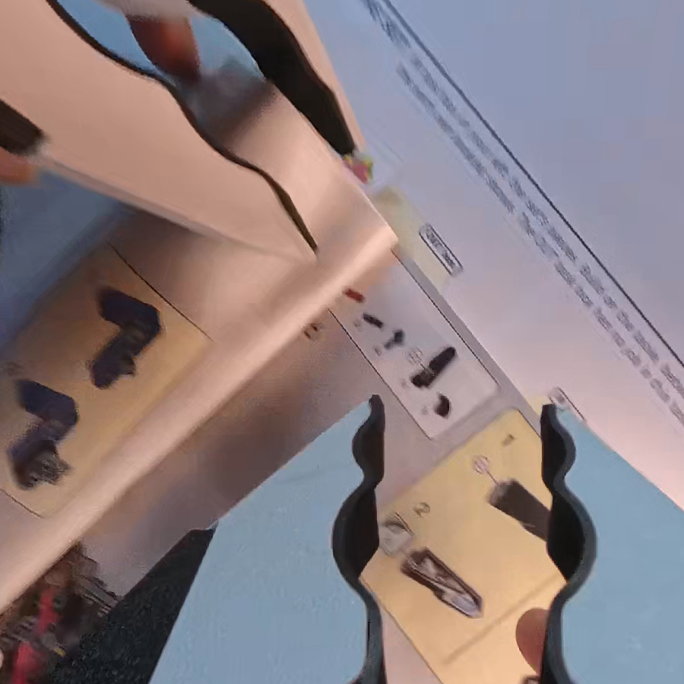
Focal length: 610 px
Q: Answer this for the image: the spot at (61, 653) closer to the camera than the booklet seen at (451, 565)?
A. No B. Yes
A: A.
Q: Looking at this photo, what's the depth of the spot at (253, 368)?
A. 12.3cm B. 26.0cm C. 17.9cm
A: C.
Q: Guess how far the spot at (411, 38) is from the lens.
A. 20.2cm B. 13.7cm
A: A.
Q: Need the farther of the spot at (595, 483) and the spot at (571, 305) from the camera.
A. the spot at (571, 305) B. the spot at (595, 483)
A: A.
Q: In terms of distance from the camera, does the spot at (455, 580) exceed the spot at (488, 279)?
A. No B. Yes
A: A.
